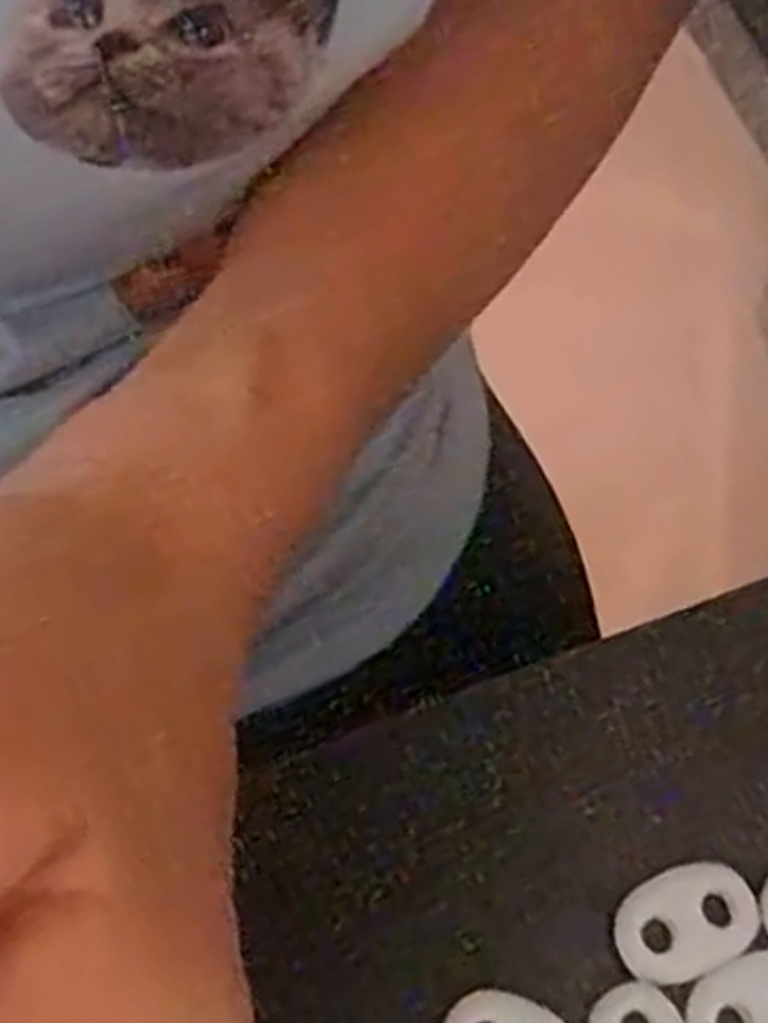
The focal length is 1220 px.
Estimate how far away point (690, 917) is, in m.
0.184
